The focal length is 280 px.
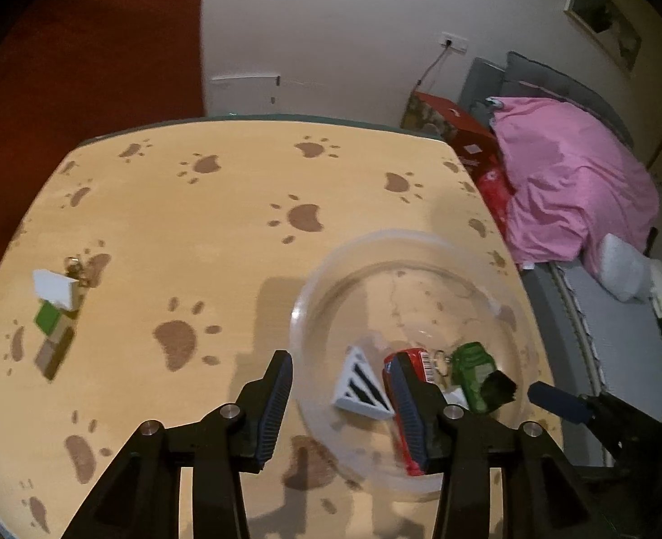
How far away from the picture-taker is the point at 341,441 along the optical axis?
152 mm

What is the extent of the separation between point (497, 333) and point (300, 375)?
205 mm

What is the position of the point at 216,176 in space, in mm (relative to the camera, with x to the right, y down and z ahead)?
(-142, -117, 314)

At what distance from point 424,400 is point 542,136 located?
1.375m

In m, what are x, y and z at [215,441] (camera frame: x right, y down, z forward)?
(-0.032, 0.047, 0.061)

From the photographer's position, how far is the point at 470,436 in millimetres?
60

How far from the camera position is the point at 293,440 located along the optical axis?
0.174 metres

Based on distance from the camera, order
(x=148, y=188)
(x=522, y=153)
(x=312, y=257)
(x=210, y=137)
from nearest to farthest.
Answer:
(x=312, y=257) → (x=148, y=188) → (x=210, y=137) → (x=522, y=153)

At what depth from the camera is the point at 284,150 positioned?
359 mm

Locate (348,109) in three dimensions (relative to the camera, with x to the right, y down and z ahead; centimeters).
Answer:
(9.9, -96.1, 148.0)

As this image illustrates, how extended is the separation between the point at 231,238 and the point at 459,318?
0.785 feet

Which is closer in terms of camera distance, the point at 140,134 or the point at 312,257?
the point at 312,257

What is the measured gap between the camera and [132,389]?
0.170 metres

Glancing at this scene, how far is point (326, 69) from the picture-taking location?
1272mm

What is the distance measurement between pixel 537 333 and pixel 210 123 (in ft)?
1.845

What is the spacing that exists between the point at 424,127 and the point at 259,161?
1.247m

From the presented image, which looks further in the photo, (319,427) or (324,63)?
(324,63)

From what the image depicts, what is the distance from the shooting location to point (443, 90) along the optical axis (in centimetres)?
135.1

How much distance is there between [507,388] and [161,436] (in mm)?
230

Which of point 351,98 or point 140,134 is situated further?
point 351,98

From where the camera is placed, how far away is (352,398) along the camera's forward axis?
169 mm

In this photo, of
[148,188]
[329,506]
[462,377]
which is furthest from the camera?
[148,188]

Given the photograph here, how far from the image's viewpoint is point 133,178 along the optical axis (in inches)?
11.89
